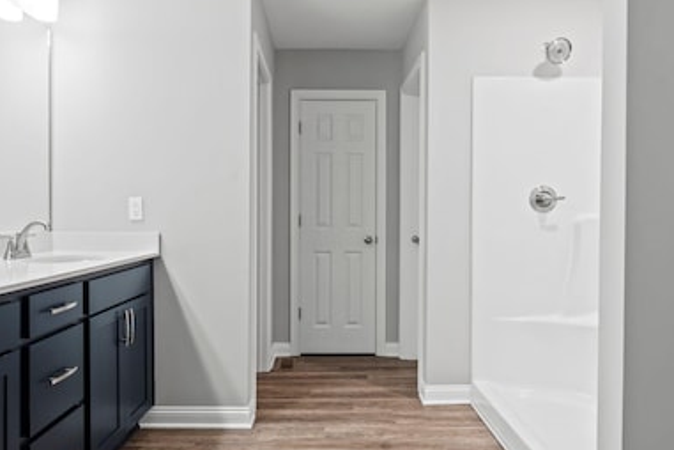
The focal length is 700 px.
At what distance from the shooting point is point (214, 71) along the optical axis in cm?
354

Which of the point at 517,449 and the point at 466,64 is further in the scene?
the point at 466,64

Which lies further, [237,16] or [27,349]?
[237,16]

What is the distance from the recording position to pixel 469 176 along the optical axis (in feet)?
13.1

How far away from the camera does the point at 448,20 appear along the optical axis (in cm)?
396

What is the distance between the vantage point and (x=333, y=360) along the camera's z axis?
206 inches

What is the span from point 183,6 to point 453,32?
150 cm

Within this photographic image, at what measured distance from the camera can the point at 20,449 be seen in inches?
80.3

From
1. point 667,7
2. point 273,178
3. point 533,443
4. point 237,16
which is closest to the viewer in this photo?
point 667,7

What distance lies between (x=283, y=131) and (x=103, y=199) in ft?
6.81

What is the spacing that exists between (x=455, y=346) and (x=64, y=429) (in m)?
2.28

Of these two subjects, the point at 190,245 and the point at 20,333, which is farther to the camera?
the point at 190,245

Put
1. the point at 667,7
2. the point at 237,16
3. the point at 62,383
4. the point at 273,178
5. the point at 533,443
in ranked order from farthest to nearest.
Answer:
the point at 273,178 → the point at 237,16 → the point at 533,443 → the point at 62,383 → the point at 667,7

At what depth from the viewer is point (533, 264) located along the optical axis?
4.01 metres

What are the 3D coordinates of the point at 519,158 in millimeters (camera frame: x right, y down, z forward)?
(1035, -378, 3995)

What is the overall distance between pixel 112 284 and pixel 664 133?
215cm

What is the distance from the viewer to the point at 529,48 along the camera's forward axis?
397cm

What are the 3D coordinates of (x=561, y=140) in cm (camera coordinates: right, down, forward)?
(128, -48, 400)

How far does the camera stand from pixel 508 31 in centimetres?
397

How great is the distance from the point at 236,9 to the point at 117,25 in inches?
23.7

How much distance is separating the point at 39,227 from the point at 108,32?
3.38 ft

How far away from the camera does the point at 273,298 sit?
5402mm

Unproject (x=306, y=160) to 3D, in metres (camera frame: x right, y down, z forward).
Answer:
(-0.23, -0.50, 5.41)
